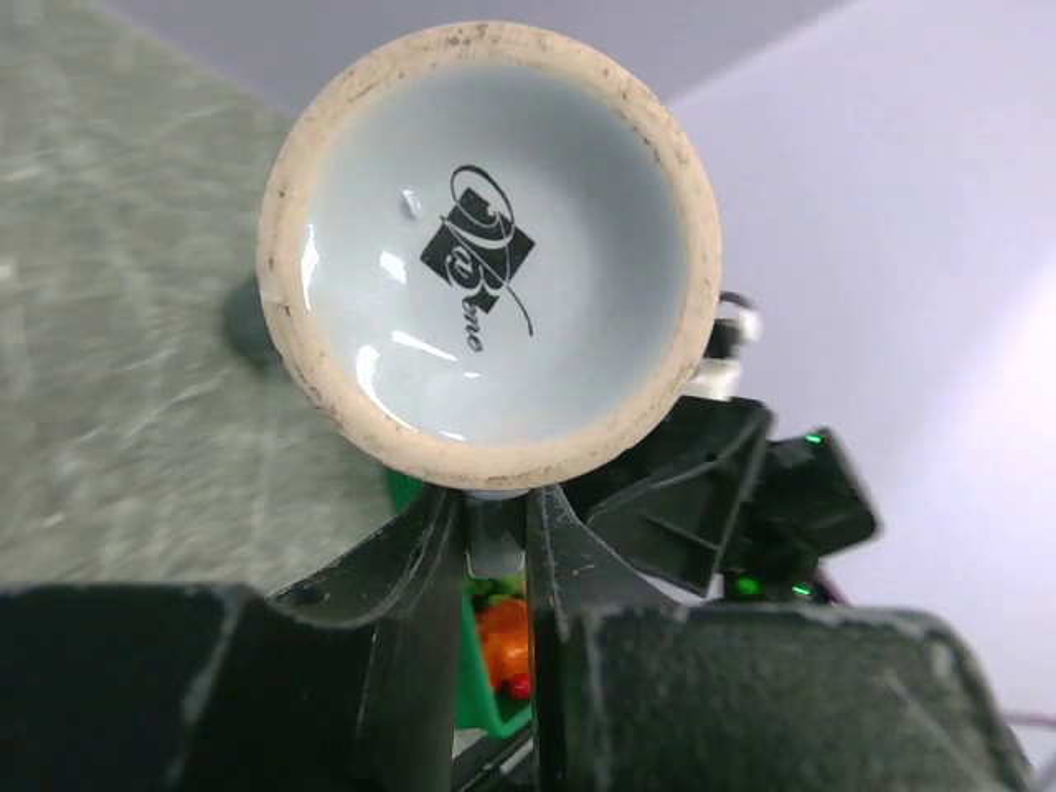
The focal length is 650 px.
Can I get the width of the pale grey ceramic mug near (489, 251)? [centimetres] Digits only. 6.0
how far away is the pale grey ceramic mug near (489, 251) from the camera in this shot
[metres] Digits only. 0.089
